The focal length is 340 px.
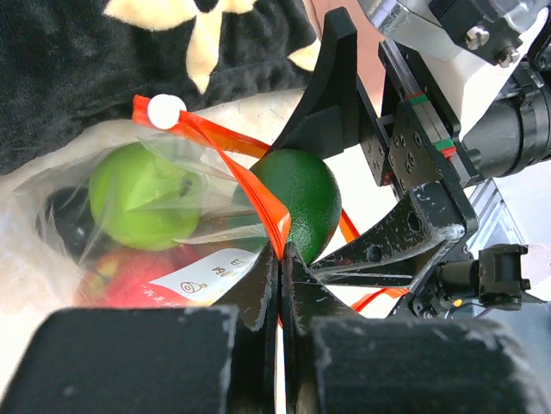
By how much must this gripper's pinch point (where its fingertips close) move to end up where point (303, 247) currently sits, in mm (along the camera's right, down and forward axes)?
(12, 2, 28)

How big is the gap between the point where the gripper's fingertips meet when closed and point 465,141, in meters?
0.10

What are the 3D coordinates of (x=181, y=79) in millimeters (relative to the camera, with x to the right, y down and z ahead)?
(-88, -114, 298)

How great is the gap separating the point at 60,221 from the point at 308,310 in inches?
11.03

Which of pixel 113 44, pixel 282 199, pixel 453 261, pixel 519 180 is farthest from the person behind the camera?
pixel 519 180

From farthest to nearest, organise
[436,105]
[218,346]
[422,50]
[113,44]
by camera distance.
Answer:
[113,44]
[436,105]
[422,50]
[218,346]

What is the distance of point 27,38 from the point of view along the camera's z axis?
179 mm

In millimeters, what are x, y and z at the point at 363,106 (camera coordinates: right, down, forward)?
(50, -60, 199)

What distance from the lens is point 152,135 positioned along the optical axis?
169mm

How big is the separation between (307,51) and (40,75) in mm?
273

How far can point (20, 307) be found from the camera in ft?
0.89

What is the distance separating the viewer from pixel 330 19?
16.3cm

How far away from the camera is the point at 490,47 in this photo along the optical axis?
10.1cm

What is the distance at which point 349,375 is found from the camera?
30mm

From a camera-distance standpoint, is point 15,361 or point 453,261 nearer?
point 15,361

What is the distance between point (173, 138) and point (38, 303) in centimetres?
21.8

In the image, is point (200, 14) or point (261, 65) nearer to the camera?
point (200, 14)

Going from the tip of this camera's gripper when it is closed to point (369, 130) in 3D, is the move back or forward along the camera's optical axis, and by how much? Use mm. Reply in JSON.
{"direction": "forward", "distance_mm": 51}

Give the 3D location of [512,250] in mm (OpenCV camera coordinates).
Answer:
(323, 60, 461)

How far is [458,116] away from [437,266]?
49.0 cm

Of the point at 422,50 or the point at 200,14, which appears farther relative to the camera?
the point at 200,14

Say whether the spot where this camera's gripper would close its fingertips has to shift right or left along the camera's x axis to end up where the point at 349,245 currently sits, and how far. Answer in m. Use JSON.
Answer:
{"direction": "right", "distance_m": 0.034}

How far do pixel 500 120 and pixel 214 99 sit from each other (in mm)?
262

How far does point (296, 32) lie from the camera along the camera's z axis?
35.5 cm

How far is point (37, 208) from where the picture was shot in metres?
0.29

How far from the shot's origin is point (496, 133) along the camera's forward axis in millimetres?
152

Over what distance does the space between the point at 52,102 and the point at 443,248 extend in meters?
0.25
